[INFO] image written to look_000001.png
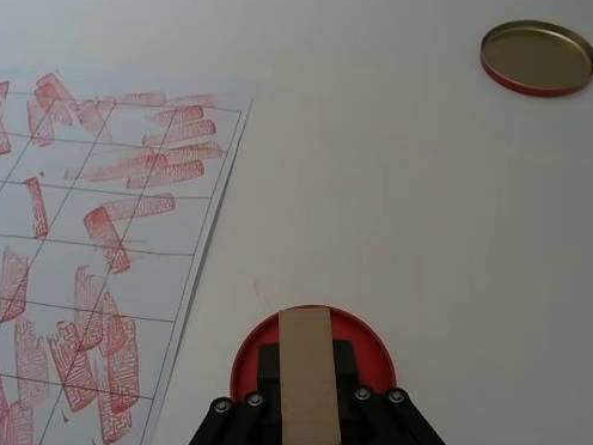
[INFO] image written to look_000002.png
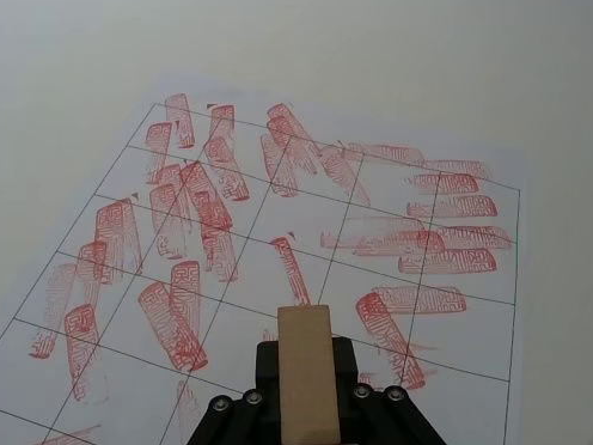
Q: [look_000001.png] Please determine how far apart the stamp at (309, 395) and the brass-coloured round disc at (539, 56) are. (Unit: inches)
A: about 10.0 inches
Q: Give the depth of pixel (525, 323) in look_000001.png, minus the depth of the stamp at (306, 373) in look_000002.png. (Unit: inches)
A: 2.0 inches
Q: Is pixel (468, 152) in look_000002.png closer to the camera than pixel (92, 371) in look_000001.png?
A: nope
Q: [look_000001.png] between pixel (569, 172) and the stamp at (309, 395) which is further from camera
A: pixel (569, 172)
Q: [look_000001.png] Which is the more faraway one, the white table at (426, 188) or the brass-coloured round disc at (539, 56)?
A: the brass-coloured round disc
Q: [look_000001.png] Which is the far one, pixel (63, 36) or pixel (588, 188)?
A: pixel (63, 36)
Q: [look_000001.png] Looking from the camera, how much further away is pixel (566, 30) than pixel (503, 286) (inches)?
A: about 3.2 inches
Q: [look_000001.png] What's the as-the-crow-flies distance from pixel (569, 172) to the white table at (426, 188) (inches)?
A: about 3.0 inches
